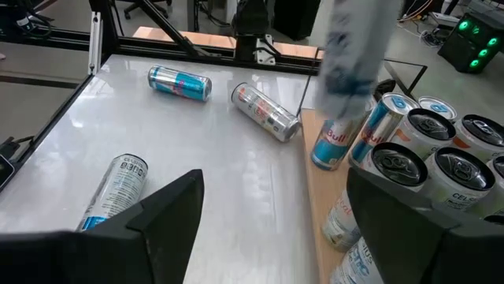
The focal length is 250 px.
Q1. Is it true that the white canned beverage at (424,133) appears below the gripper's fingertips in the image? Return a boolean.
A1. false

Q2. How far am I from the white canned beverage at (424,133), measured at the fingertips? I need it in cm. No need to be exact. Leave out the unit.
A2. 26

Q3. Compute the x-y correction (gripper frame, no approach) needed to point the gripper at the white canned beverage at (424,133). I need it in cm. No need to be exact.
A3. 18 to the right and 4 down

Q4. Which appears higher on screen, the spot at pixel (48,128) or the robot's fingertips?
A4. the spot at pixel (48,128)

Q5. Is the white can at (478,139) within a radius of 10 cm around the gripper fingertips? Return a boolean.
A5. false

